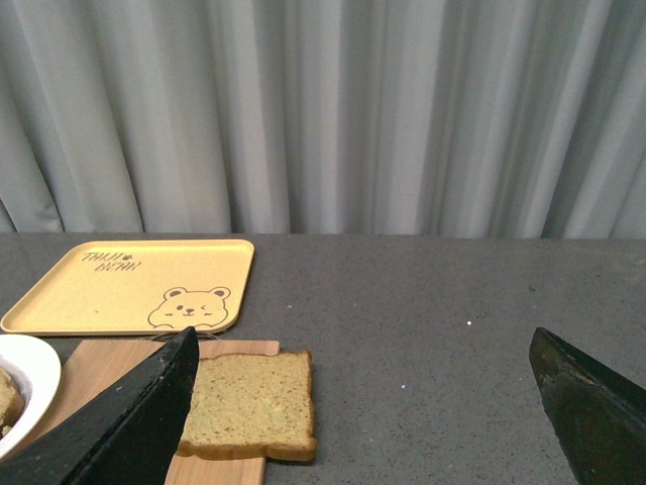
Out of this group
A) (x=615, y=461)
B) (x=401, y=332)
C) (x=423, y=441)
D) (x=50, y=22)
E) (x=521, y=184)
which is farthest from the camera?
(x=521, y=184)

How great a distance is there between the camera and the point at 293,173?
2.387 feet

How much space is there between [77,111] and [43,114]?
76mm

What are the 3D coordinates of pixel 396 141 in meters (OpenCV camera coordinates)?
(0.122, -0.177, 0.675)

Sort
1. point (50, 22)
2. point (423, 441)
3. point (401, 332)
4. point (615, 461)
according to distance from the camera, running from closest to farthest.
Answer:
point (615, 461) → point (423, 441) → point (401, 332) → point (50, 22)

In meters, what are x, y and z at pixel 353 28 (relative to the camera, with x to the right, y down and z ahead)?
(0.045, -0.324, 0.592)

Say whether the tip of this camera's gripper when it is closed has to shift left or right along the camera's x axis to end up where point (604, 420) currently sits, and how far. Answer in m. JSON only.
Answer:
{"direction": "right", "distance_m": 0.046}

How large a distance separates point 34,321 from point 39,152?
1.067ft

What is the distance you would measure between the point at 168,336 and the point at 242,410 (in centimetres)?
17.5

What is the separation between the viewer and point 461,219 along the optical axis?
74.7 centimetres

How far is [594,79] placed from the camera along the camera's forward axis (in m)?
0.618

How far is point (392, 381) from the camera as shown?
1.447 feet

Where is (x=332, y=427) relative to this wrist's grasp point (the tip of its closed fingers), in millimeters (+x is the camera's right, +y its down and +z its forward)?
(1, 154, 291)

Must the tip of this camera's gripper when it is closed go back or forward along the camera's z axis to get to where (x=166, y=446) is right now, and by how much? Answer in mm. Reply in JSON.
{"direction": "back", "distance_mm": 17}

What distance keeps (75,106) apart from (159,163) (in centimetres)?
14.4

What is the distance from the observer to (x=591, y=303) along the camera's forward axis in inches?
22.14

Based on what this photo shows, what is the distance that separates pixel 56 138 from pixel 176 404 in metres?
0.734

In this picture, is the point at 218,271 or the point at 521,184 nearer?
the point at 218,271

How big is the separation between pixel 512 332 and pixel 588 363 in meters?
0.473

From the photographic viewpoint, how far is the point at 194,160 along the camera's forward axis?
0.672 meters

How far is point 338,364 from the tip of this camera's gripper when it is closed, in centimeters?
38.0

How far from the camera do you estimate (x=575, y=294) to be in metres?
0.581

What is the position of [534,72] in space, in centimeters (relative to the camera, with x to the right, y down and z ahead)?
(32.8, -27.2, 61.9)

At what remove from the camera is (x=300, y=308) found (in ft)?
1.813

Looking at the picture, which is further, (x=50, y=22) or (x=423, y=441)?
(x=50, y=22)

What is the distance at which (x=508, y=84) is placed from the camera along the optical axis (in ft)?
1.985

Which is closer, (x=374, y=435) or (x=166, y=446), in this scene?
(x=166, y=446)
